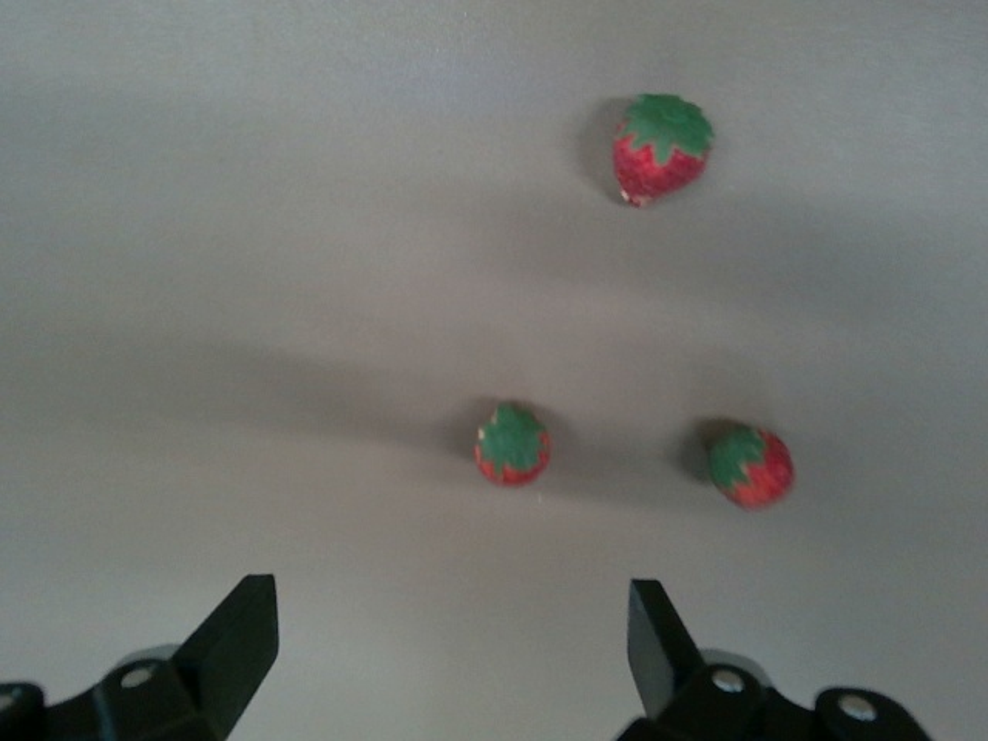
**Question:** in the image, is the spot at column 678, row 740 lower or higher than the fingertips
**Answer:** Lower.

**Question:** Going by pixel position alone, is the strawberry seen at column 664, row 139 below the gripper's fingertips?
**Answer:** No.

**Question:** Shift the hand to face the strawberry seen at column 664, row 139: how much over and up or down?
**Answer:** Right by 0.065 meters, up by 0.131 meters.

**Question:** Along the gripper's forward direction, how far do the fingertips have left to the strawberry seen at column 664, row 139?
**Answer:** 0.043 meters.

